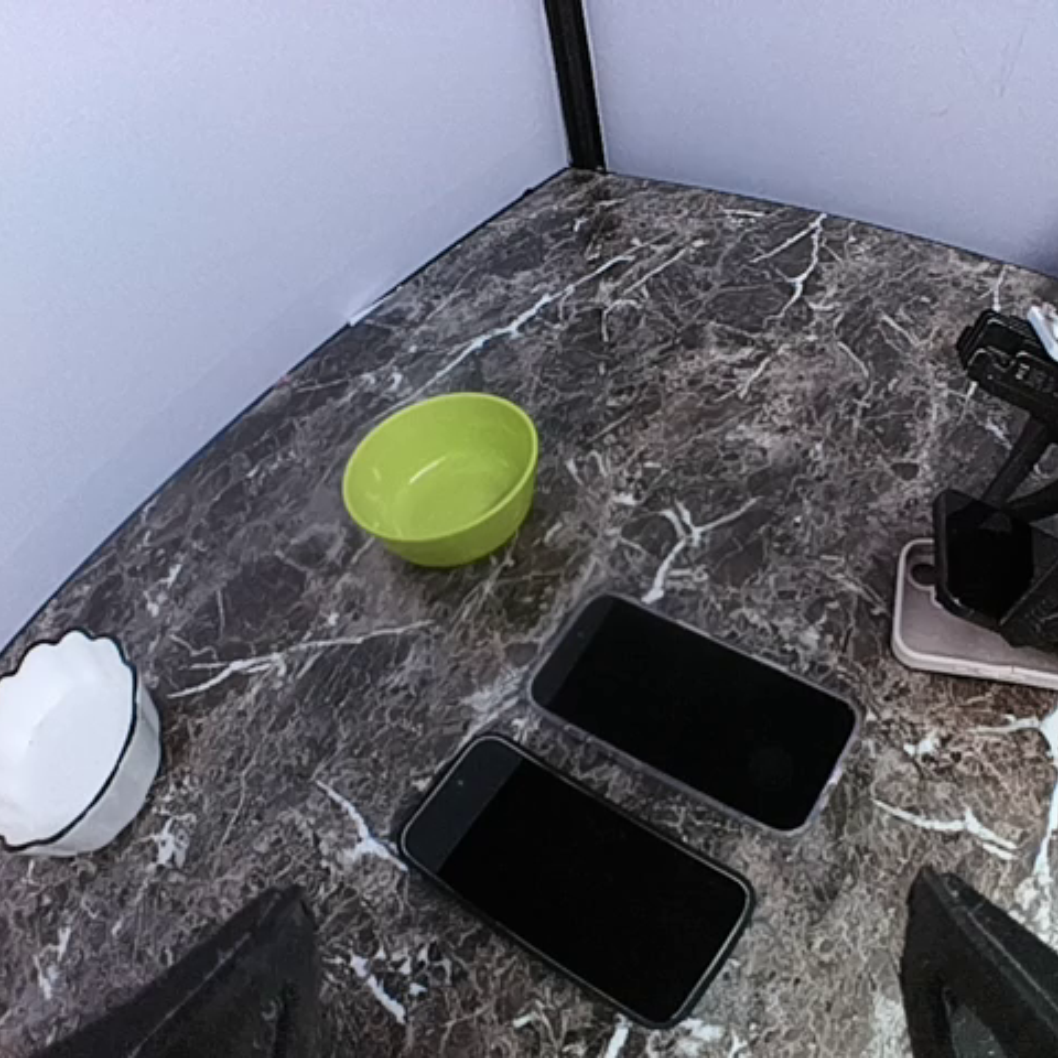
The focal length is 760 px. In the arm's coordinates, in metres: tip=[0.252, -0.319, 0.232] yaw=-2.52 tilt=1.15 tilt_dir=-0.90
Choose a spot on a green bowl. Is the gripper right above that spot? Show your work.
Green bowl: pixel (439, 479)
Going straight down, the gripper lands at: (678, 1030)
Gap right in the picture ~ -0.123 m
Gap up in the picture ~ 0.306 m
Picture right, in the arm's axes = (cos(yaw), sin(yaw)) = (cos(-2.52), sin(-2.52)) = (-0.813, -0.582)
Picture up, in the arm's axes = (-sin(yaw), cos(yaw)) = (0.582, -0.813)
Move = gap right * picture right + gap up * picture up = -0.123 * (-0.813, -0.582) + 0.306 * (0.582, -0.813) = (0.278, -0.177) m
New position = tip + move = (0.252, -0.319) + (0.278, -0.177) = (0.530, -0.496) m
Distance to move = sqrt(0.278**2 + (-0.177)**2) = 0.330 m
Lined up (within 0.02 m)? 0.330 >= 0.02, so no
